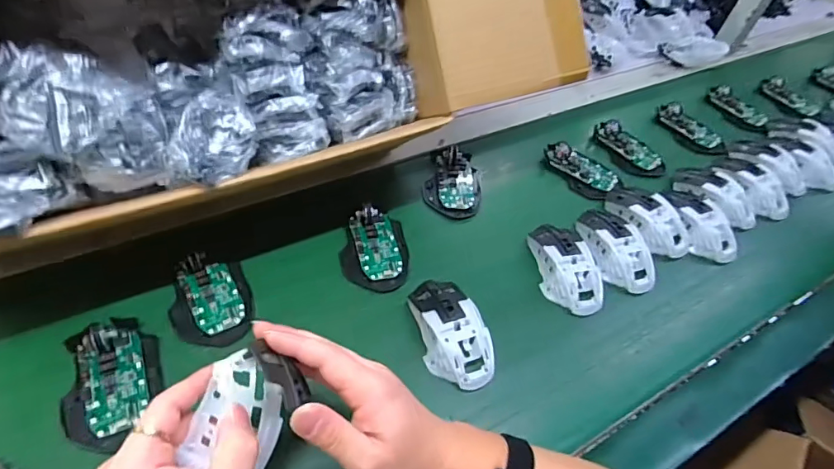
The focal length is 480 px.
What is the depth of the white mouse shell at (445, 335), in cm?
46.9
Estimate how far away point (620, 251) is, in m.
0.550
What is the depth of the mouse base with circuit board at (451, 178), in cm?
61.7
